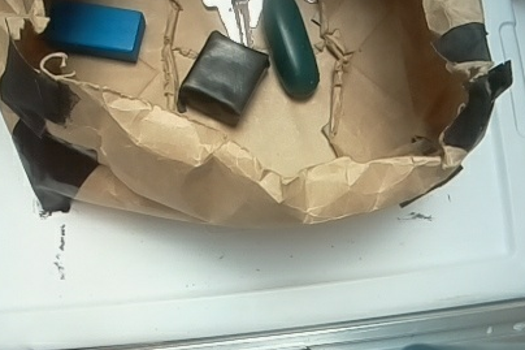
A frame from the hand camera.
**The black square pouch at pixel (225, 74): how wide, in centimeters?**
4.1 centimeters

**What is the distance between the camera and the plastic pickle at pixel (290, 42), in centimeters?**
27.1 centimeters

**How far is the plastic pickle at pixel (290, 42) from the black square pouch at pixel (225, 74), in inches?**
1.8 inches

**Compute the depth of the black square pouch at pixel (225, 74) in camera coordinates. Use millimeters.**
272 millimeters

